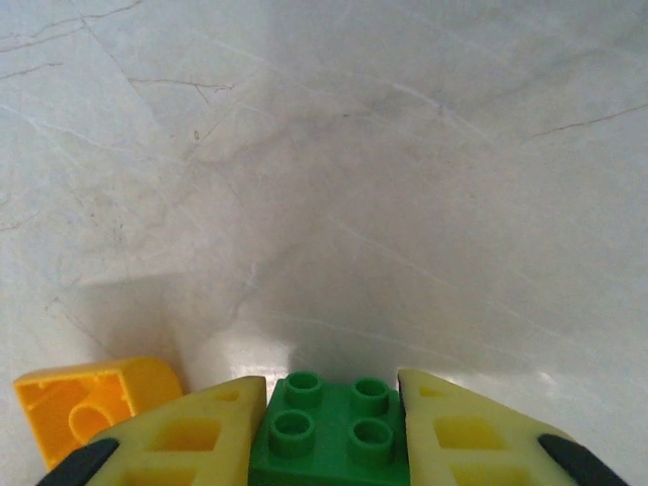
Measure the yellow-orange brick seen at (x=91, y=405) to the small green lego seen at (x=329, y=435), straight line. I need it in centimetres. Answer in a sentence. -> The distance from the yellow-orange brick seen at (x=91, y=405) to the small green lego seen at (x=329, y=435) is 5.9cm.
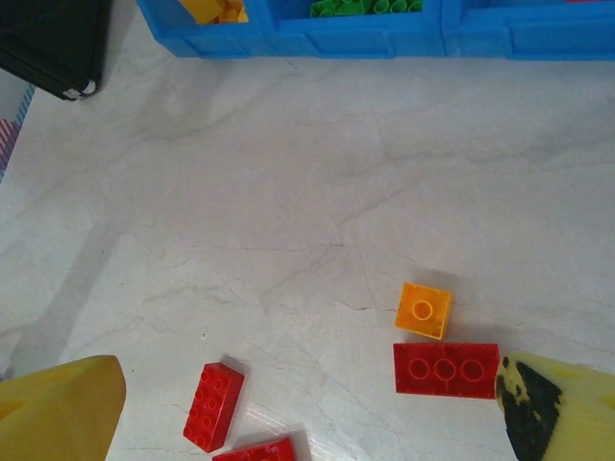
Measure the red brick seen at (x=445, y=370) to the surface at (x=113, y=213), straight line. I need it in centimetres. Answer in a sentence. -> The distance from the red brick seen at (x=445, y=370) to the surface at (x=113, y=213) is 41.0cm.
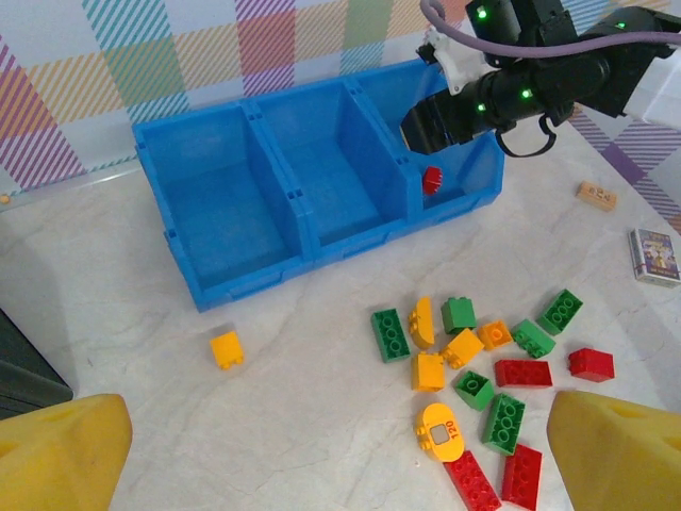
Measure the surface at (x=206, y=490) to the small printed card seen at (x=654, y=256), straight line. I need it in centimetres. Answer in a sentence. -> The distance from the surface at (x=206, y=490) to the small printed card seen at (x=654, y=256) is 71.3cm.
